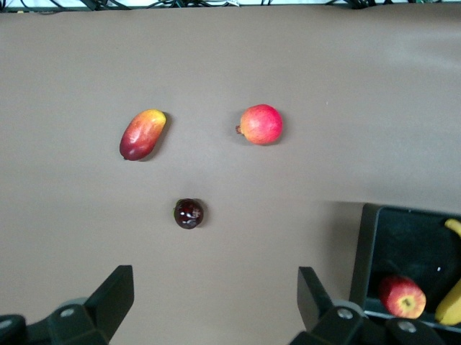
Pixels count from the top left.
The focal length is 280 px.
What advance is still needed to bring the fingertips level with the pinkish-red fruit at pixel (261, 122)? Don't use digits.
Fourteen inches
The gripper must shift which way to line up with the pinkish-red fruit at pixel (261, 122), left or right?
Right
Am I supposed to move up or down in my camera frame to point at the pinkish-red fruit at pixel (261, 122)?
Up
